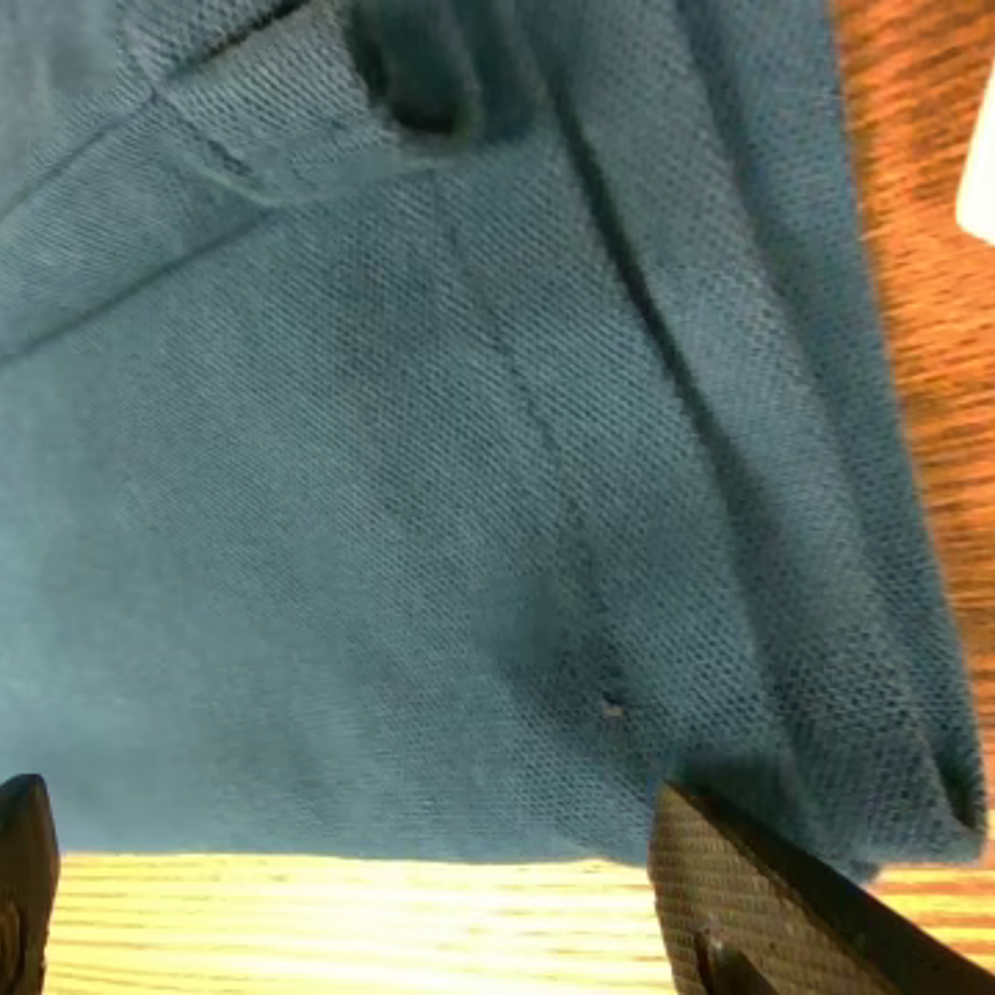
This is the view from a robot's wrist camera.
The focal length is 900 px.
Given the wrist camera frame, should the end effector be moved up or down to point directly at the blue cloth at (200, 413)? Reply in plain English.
For the fingers to point right at the blue cloth, the wrist-cam view says move up.
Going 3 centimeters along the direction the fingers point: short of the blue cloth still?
Yep
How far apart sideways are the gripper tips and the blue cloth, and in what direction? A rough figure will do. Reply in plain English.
Taken left-right from the claw, the blue cloth is located 3 centimeters to the left.
